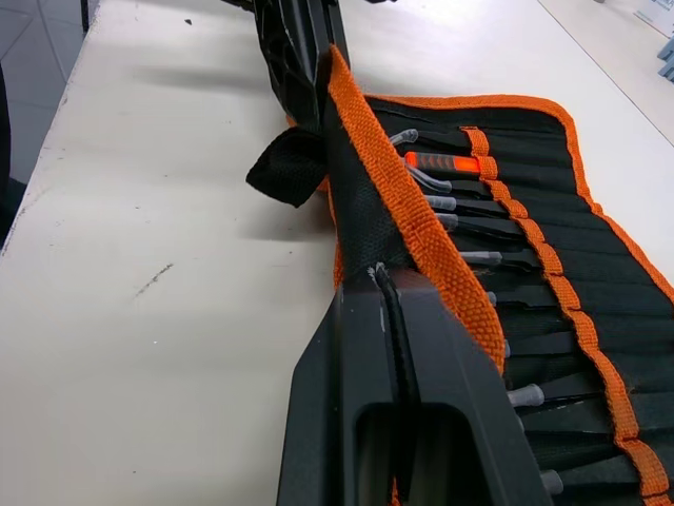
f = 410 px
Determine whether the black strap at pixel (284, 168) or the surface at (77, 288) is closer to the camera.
surface at (77, 288)
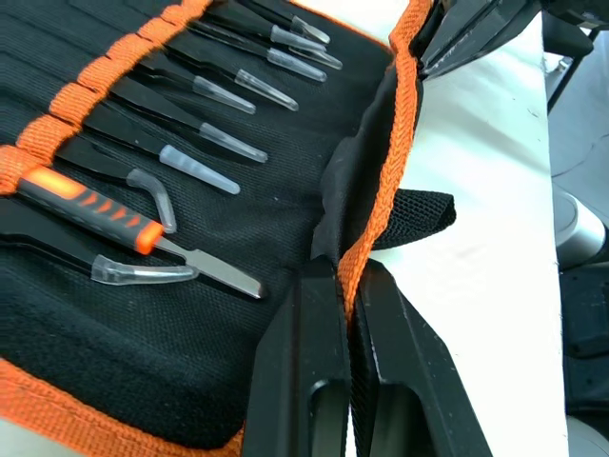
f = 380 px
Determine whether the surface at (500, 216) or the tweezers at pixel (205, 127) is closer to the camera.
tweezers at pixel (205, 127)
